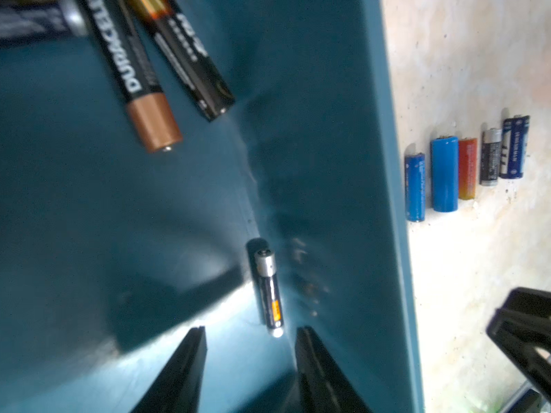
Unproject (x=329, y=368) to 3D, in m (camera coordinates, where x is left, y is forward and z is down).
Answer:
(-0.017, 0.075, 0.048)

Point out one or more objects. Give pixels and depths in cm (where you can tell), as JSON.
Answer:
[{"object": "storage box", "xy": [310, 107]}, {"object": "slim black battery", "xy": [269, 289], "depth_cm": 11.6}]

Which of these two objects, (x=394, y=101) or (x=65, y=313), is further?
(x=394, y=101)

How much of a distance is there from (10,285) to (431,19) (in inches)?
9.87

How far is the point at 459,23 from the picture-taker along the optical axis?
6.71 inches

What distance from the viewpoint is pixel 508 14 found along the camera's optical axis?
19.6 cm

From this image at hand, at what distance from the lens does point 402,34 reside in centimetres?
14.7

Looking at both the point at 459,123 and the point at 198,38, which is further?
the point at 459,123

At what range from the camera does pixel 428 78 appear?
0.16 metres

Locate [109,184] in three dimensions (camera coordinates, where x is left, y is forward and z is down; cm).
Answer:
(6.3, 8.3, -0.8)

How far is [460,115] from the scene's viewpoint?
18.5cm

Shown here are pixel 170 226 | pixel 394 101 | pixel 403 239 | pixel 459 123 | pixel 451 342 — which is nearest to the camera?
pixel 403 239

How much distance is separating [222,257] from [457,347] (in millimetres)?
254

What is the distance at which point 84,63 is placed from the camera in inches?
2.94

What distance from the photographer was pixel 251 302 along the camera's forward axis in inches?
4.67

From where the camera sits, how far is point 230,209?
0.351 feet

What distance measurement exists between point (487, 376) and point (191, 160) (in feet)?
1.22

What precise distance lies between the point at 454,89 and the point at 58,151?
0.772 feet
